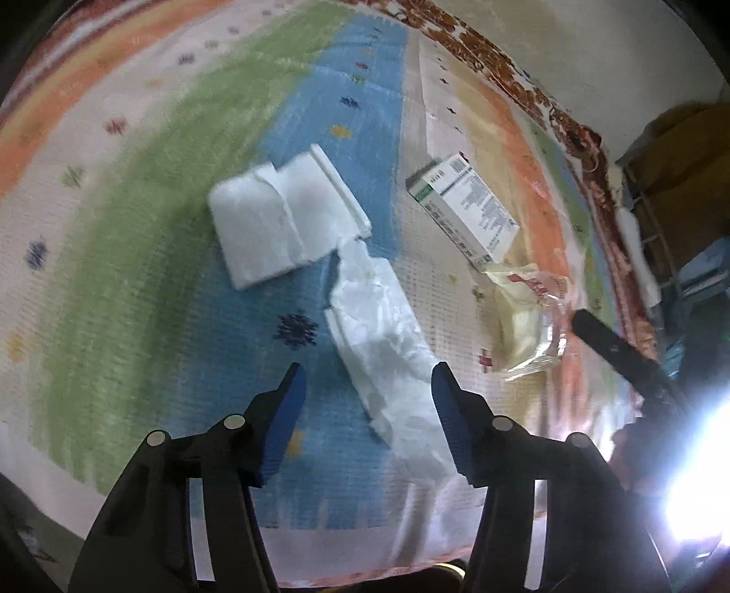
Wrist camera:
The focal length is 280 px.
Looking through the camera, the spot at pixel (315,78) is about 22.6 centimeters away.
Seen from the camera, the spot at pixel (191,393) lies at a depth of 11.2 centimeters.
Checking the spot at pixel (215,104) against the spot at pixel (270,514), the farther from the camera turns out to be the spot at pixel (215,104).
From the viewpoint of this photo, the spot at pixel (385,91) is 27.0 centimeters away.
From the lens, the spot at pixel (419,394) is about 15.2 centimeters away.
